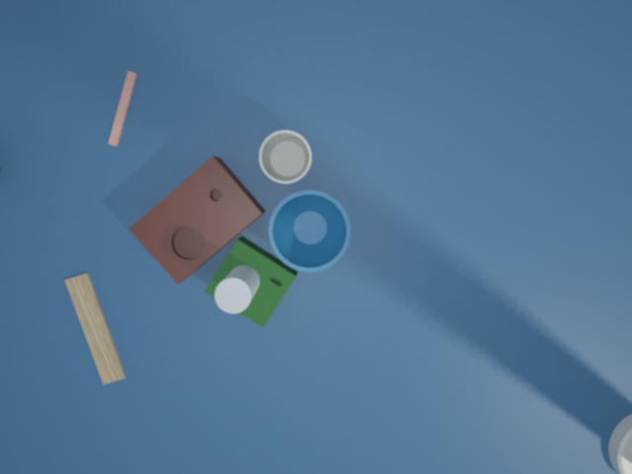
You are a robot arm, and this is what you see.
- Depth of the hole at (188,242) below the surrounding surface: 0.007 metres
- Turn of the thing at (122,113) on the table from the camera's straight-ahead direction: 17 degrees
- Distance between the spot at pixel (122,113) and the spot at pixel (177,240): 0.146 metres
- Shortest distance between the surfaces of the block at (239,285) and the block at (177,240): 0.003 metres
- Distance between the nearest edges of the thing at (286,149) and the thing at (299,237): 0.010 metres
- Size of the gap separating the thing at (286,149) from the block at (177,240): 0.028 metres
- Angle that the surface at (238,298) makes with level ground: 0 degrees
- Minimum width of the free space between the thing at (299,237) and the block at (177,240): 0.010 metres
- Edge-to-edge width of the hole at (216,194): 0.013 metres
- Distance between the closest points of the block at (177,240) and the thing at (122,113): 0.079 metres
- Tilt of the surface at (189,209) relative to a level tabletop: 0 degrees
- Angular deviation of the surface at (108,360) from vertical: 90 degrees
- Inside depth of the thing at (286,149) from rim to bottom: 0.036 metres
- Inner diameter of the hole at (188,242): 0.034 metres
